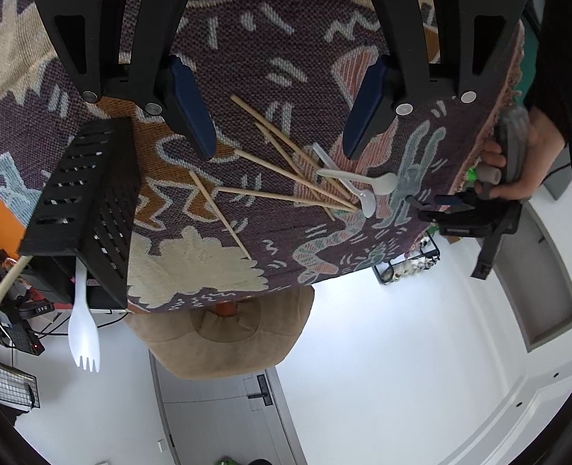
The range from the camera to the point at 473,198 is 11.5 inches.
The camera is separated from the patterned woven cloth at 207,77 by 5.3 inches.
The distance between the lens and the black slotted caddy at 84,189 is 3.5 inches.
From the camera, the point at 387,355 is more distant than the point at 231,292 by 41.6 inches.
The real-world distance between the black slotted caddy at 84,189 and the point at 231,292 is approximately 15.1 inches.
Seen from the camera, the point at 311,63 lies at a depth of 5.7 inches.
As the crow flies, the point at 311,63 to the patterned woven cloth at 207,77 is 3.1 inches.
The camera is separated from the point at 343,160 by 9.6 inches.
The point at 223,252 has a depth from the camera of 12.7 inches.
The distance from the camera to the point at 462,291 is 72.3 inches.
